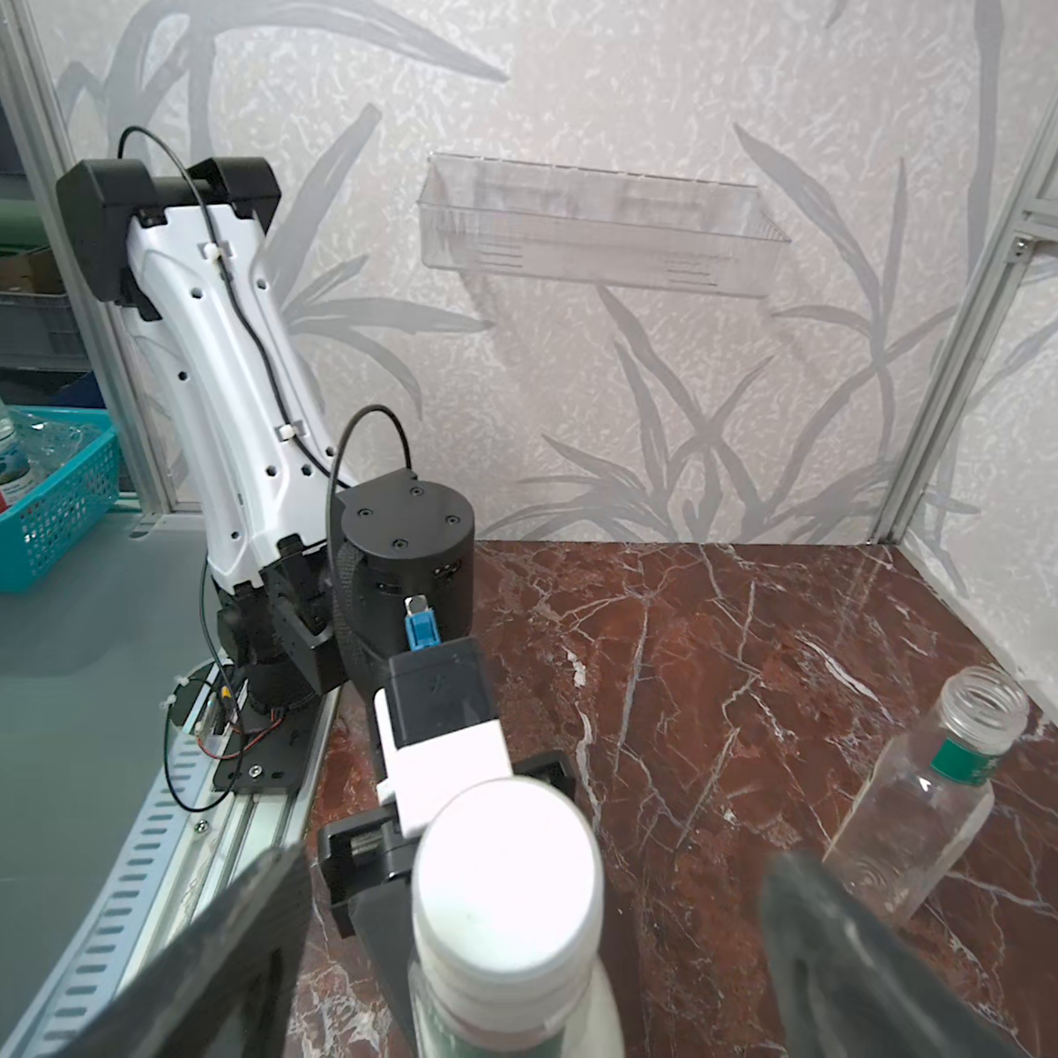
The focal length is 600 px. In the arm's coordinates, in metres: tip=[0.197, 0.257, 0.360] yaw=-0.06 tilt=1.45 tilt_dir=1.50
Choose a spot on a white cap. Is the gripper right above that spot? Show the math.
White cap: pixel (506, 857)
Spot straight below the gripper: (525, 958)
Gap right in the picture ~ -0.005 m
Gap up in the picture ~ 0.017 m
Picture right, in the arm's axes = (cos(yaw), sin(yaw)) = (cos(-0.06), sin(-0.06)) = (0.998, -0.060)
Picture up, in the arm's axes = (-sin(yaw), cos(yaw)) = (0.060, 0.998)
Move = gap right * picture right + gap up * picture up = -0.005 * (0.998, -0.060) + 0.017 * (0.060, 0.998) = (-0.004, 0.017) m
Target = tip + move = (0.197, 0.257) + (-0.004, 0.017) = (0.193, 0.274) m
Length of the move = sqrt((-0.004)**2 + 0.017**2) = 0.017 m
Lined up (within 0.02 m)? 0.017 < 0.02, so yes
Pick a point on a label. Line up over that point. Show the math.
Label: pixel (964, 765)
Spot straight below the gripper: (525, 958)
Gap right in the picture ~ 0.266 m
Gap up in the picture ~ 0.170 m
Picture right, in the arm's axes = (cos(yaw), sin(yaw)) = (cos(-0.06), sin(-0.06)) = (0.998, -0.060)
Picture up, in the arm's axes = (-sin(yaw), cos(yaw)) = (0.060, 0.998)
Move = gap right * picture right + gap up * picture up = 0.266 * (0.998, -0.060) + 0.170 * (0.060, 0.998) = (0.276, 0.154) m
Target = tip + move = (0.197, 0.257) + (0.276, 0.154) = (0.473, 0.411) m
Length of the move = sqrt(0.276**2 + 0.154**2) = 0.316 m
Lined up already (within 0.02 m)? 0.316 >= 0.02, so no
